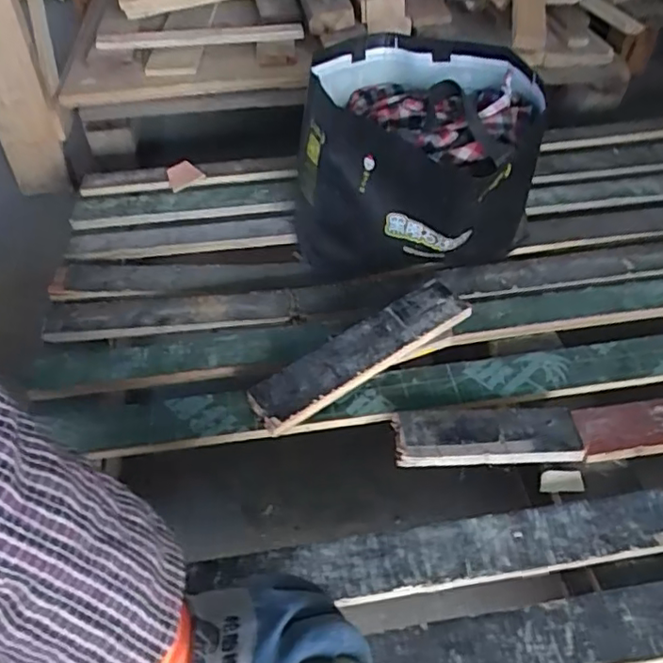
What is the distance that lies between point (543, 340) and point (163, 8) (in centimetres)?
75.4

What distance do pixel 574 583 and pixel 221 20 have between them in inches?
41.75

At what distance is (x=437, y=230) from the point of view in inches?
26.39

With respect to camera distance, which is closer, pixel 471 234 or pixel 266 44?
pixel 471 234

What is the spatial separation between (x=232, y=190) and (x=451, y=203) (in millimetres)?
370

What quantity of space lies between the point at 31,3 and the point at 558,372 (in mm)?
1529

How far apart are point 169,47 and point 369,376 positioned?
0.72 metres

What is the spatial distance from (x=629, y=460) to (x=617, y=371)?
100 mm

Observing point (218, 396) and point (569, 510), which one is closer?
point (569, 510)

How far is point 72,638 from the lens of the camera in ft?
0.99

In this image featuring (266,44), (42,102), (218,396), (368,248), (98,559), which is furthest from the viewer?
(42,102)

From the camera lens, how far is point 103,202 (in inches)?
35.31

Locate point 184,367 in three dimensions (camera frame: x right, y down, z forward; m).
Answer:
(-0.161, 0.040, 0.673)

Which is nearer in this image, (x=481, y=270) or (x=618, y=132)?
(x=481, y=270)

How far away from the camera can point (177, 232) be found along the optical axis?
84.3 cm

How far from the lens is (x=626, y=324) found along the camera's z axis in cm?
67.9

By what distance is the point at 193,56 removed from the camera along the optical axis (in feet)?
3.38

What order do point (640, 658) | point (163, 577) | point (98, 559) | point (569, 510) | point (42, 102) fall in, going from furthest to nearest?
point (42, 102)
point (569, 510)
point (640, 658)
point (163, 577)
point (98, 559)

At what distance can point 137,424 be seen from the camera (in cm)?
63.0

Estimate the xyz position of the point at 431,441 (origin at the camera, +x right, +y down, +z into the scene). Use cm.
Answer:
(9.4, 10.3, 57.8)

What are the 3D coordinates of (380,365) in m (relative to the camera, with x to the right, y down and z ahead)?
(0.049, 0.035, 0.627)

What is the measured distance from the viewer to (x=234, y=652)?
0.35 metres

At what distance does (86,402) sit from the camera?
0.65 metres
